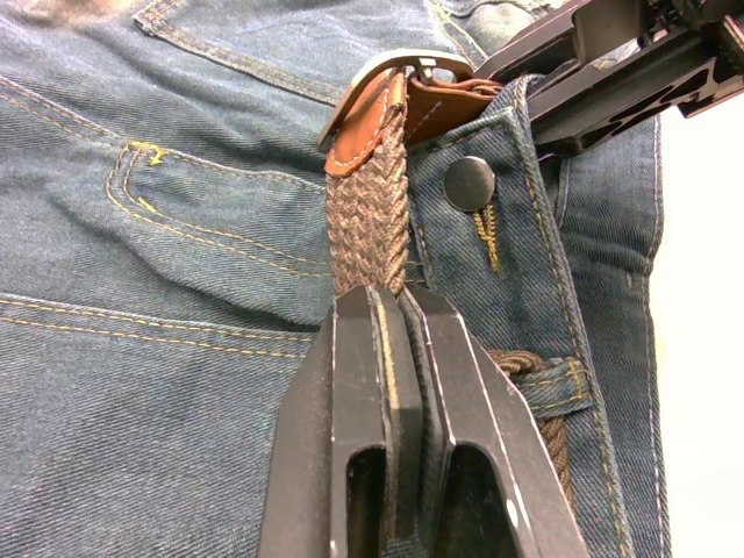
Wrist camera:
With y pointing up, when moving the mouse from the buckle to the round metal fly button near (469, 177), is the vertical offset positive or negative?
Answer:
negative
To centre the faded blue denim shorts near (166, 297) in a zoomed-in view, which direction should the view window pan, left or right?
Answer:
left
